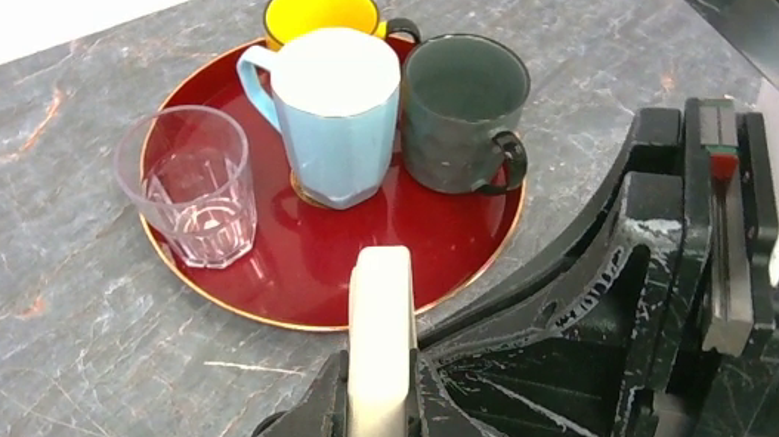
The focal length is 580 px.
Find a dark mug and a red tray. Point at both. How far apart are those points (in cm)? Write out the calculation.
Dark mug: at (467, 86), depth ≈ 44.4 cm
Red tray: at (290, 282), depth ≈ 42.3 cm
Gap in the image plane ≈ 20.1 cm
Depth gap = 44.4 - 42.3 = 2.1 cm
Straight-line distance = √(gap in the image plane² + depth gap²) = √(20.1² + 2.1²) = 20.2 cm
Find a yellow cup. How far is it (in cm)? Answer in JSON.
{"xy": [306, 6], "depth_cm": 44.8}
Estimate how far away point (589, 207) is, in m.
0.167
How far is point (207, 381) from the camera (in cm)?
38.9
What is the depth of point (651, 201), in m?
0.119
